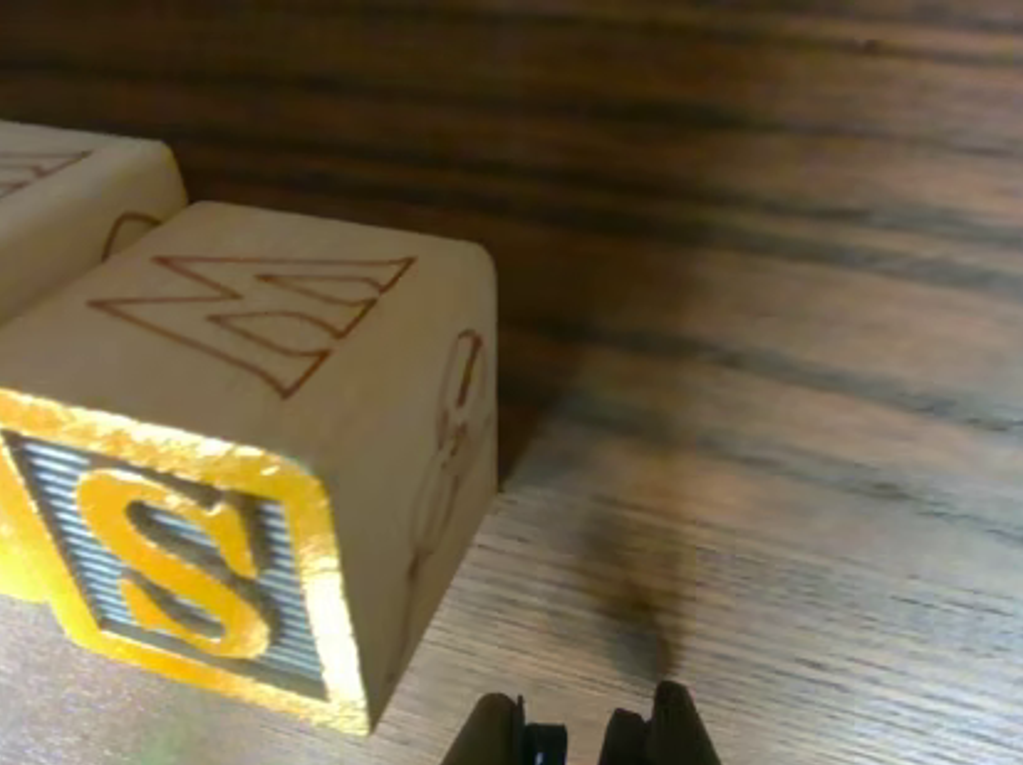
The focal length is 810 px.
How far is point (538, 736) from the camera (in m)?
0.084
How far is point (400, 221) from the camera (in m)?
0.071
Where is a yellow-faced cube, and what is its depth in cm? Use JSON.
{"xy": [226, 412], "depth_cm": 5.1}
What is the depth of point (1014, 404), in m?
0.064
